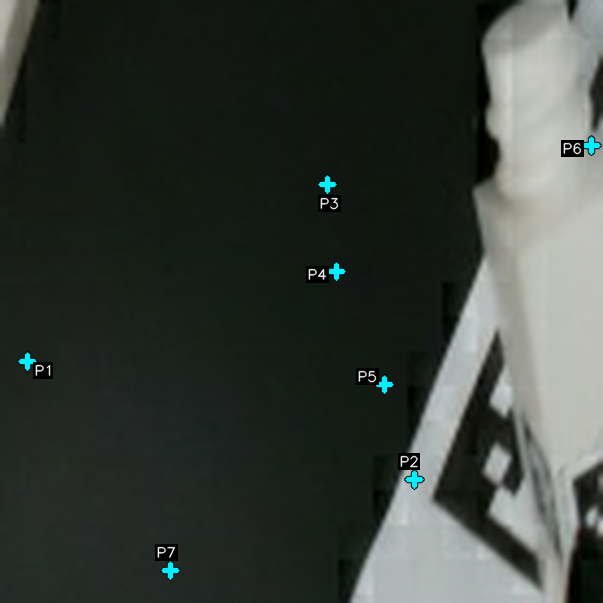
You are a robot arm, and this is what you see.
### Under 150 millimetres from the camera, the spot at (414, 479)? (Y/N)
N

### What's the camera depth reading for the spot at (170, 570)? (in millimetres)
approximately 219 millimetres

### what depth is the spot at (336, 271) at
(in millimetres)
approximately 203 millimetres

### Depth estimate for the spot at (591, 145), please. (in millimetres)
approximately 180 millimetres

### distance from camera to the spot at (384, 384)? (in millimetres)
approximately 213 millimetres

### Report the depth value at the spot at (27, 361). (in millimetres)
approximately 198 millimetres

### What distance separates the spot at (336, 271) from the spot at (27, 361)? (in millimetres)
approximately 93 millimetres

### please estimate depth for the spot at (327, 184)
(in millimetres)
approximately 197 millimetres

